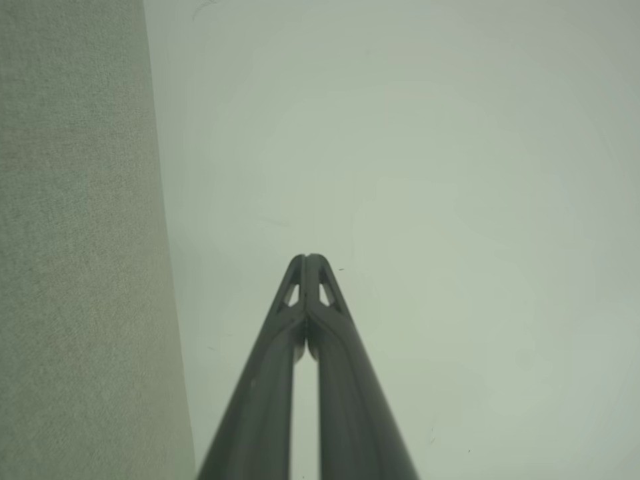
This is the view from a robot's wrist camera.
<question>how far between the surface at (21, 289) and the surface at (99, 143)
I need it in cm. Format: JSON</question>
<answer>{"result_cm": 9.5}</answer>
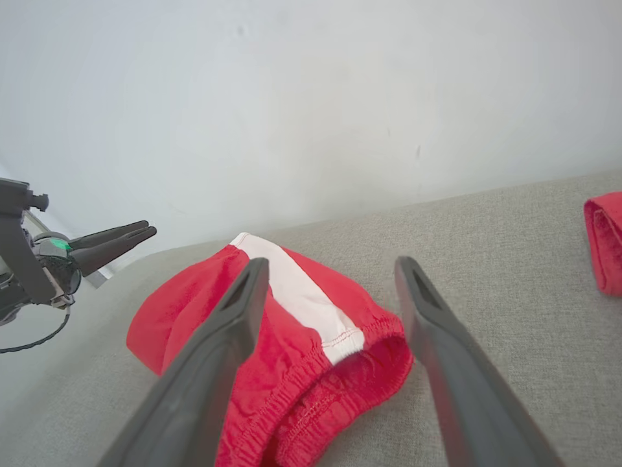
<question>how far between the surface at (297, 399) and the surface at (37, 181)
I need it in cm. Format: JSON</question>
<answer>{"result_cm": 102.2}</answer>
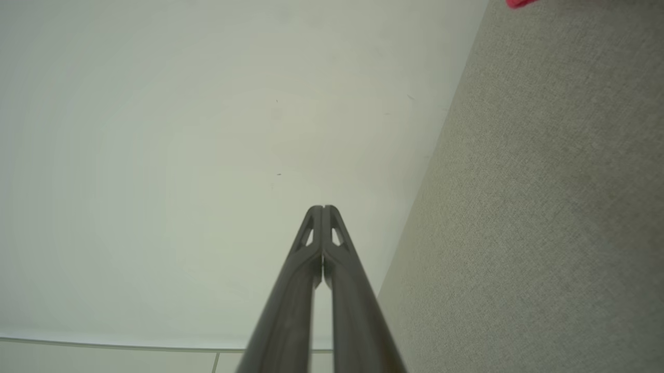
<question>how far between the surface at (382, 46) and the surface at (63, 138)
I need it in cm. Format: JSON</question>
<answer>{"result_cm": 60.8}</answer>
